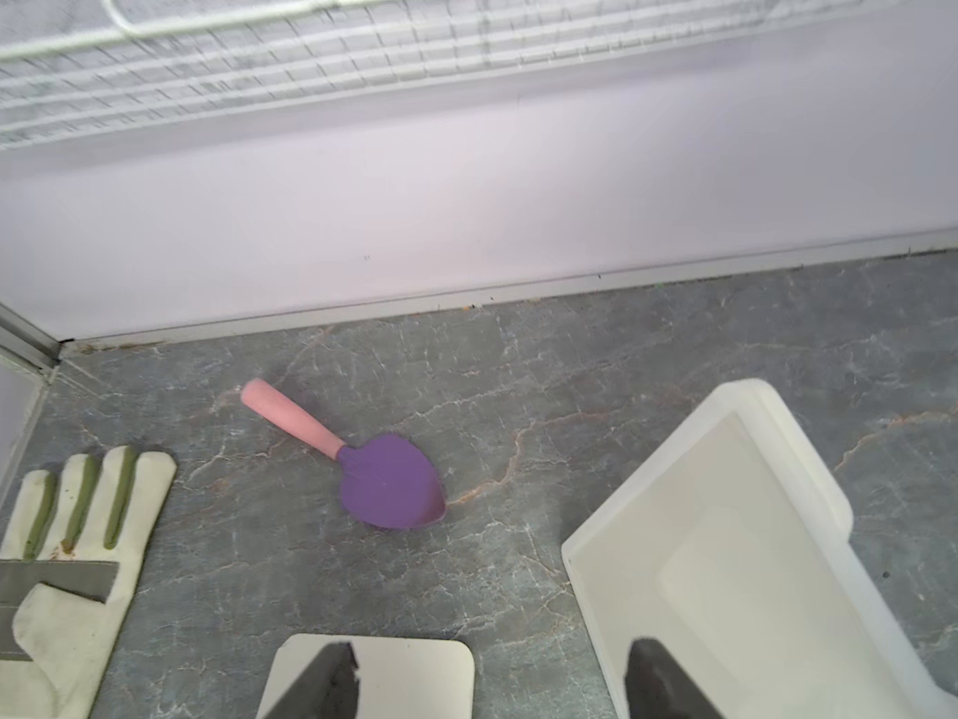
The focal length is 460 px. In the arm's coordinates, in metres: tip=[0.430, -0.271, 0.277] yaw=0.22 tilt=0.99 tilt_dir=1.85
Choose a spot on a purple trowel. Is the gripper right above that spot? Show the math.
Purple trowel: pixel (389, 477)
Spot straight below the gripper: (513, 681)
Error right in the picture ≈ -0.099 m
Error up in the picture ≈ 0.142 m
Picture right, in the arm's axes = (cos(yaw), sin(yaw)) = (cos(0.22), sin(0.22)) = (0.976, 0.218)
Picture up, in the arm's axes = (-sin(yaw), cos(yaw)) = (-0.218, 0.976)
Move = error right × picture right + error up × picture up = -0.099 × (0.976, 0.218) + 0.142 × (-0.218, 0.976) = (-0.128, 0.117) m
Target = tip + move = (0.430, -0.271) + (-0.128, 0.117) = (0.302, -0.154) m
Length of the move = √((-0.128)² + 0.117²) = 0.173 m
Lined up (within 0.02 m)? 0.173 ≥ 0.02, so no
